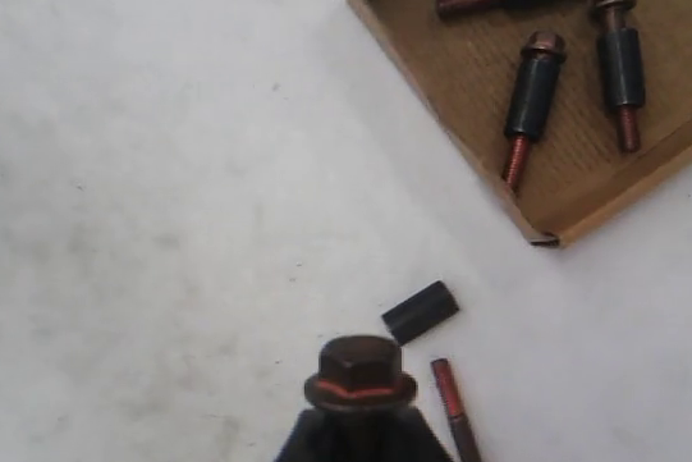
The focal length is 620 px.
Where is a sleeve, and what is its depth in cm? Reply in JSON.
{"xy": [420, 311], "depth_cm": 29.0}
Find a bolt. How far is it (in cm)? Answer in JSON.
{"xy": [360, 374], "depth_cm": 10.9}
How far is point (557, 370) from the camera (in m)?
0.30
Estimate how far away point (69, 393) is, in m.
0.31
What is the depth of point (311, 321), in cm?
30.6
